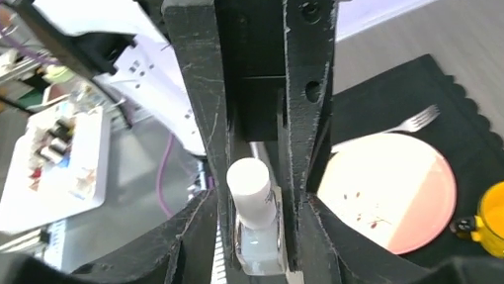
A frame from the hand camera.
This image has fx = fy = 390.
Suppose a lens blur is added that grows stronger with distance from the camera. Which of the white cap located at (x=247, y=175) or the fork located at (x=414, y=124) would be less blurred? Answer: The white cap.
Using column numbers that increase to the right, is the column of the fork located at (x=414, y=124) the bigger number compared with the white cap located at (x=247, y=175)? Answer: Yes.
If the photo is rotated 180 degrees, on which side of the white cap located at (x=247, y=175) does the fork located at (x=414, y=124) appear, left or right? Answer: Left.
In a top-to-bottom list of what's in the photo, would the white cap located at (x=247, y=175) be placed after the fork located at (x=414, y=124)? Answer: Yes.
